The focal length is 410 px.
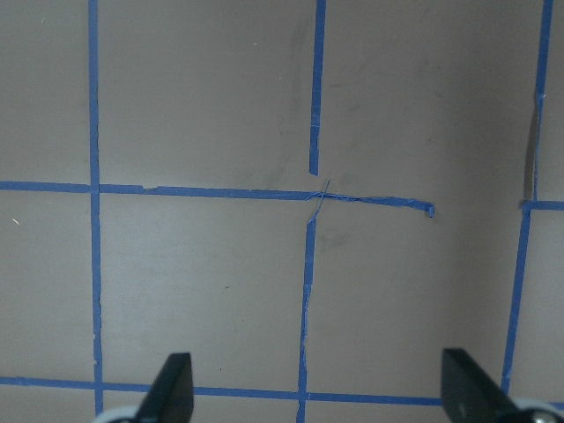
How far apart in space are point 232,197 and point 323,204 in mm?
102

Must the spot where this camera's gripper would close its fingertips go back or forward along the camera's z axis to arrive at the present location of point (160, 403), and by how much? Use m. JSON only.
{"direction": "back", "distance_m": 0.048}

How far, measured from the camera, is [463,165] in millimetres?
442

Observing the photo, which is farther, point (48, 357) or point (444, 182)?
point (48, 357)

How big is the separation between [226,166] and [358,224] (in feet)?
0.523

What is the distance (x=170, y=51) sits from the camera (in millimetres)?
435

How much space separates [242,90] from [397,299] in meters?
0.288

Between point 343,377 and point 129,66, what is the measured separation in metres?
0.424

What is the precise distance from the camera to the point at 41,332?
0.481 metres

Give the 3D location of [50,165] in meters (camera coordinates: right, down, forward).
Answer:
(-0.259, -0.053, 0.454)

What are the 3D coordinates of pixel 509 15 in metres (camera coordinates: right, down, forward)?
(0.234, -0.204, 0.420)

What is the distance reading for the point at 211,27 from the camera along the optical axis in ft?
1.412

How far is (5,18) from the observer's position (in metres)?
0.434

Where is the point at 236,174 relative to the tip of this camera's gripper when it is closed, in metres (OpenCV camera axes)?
(-0.063, -0.101, 0.290)

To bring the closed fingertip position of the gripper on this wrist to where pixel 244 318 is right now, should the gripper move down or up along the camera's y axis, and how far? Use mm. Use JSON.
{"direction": "down", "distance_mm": 64}

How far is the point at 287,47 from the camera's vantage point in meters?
0.431

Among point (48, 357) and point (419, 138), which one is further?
point (48, 357)

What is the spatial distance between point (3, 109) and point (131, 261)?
0.713ft

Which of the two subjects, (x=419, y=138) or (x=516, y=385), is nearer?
(x=419, y=138)

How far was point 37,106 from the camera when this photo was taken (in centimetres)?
44.6

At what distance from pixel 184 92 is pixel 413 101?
245 mm

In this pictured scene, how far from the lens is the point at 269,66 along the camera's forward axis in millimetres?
434

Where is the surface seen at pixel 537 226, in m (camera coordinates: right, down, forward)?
(0.280, 0.015, 0.449)

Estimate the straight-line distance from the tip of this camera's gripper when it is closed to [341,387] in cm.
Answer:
35.6

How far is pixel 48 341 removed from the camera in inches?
18.97
